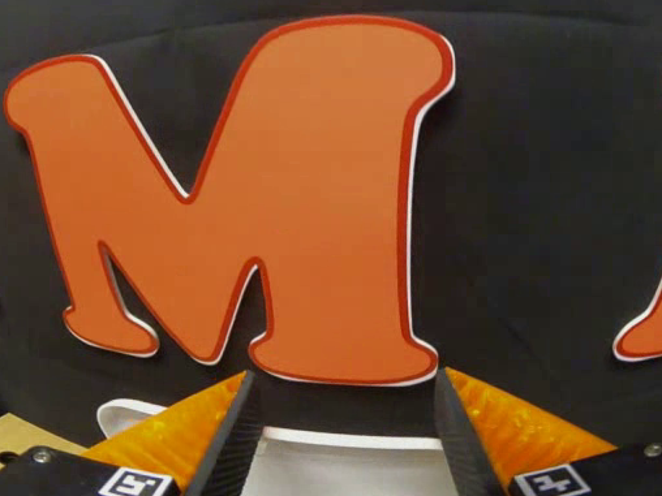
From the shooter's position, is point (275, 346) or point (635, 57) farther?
point (275, 346)

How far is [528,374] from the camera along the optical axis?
0.281 metres

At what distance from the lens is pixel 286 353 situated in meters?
0.304

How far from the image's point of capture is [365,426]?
0.332 metres

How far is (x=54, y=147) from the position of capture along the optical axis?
268mm

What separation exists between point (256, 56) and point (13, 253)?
0.334m

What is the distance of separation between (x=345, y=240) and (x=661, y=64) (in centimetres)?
24.9

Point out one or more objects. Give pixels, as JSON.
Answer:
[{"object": "square marker", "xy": [551, 484]}]

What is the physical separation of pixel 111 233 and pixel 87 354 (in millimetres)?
186

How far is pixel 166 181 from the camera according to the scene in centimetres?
26.0

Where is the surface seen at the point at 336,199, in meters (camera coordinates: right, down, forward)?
(0.003, -0.032, 0.248)

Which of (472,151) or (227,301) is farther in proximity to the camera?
(227,301)

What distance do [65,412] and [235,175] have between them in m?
0.500

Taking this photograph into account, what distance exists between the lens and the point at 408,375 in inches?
11.61

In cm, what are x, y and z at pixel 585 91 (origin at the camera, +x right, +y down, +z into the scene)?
(15.4, -10.2, 20.0)

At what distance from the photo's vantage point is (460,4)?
19.6 centimetres

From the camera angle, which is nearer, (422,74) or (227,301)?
(422,74)

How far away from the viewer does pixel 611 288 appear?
0.794ft
